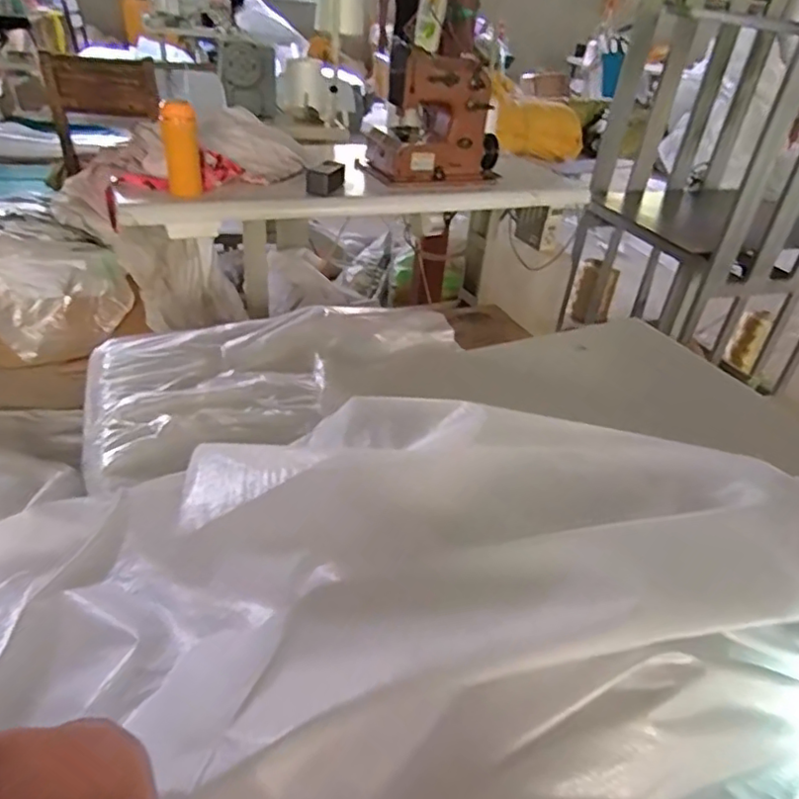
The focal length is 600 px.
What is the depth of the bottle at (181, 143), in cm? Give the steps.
Endpoints: (175, 100), (187, 198)
Actual size ≈ 18.9 cm
Apparent size = √((187 − 175)² + (198 − 100)²) = 99 px
Distance from the camera = focal length × actual size / apparent size = 600 × 18.9 / 99 = 114.5 cm
